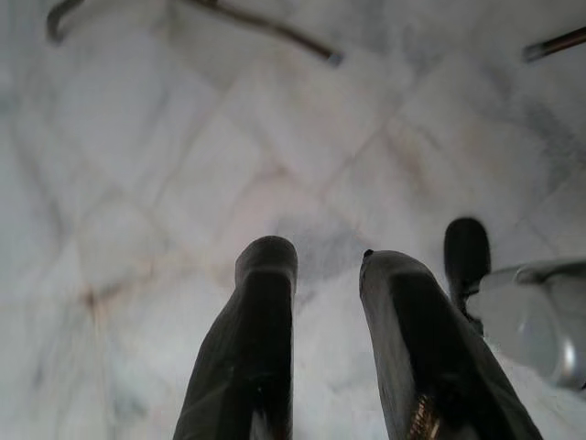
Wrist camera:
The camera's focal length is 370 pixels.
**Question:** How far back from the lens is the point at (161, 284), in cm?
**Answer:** I'd estimate 73.3 cm.

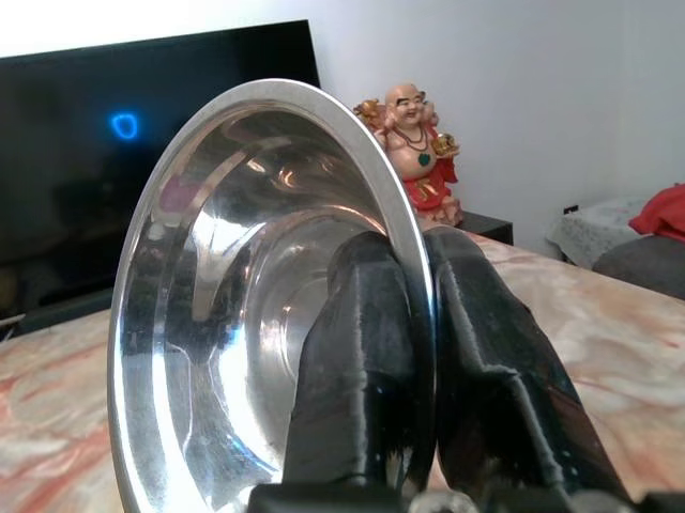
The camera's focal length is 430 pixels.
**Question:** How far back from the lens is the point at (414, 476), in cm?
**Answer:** I'd estimate 7.1 cm.

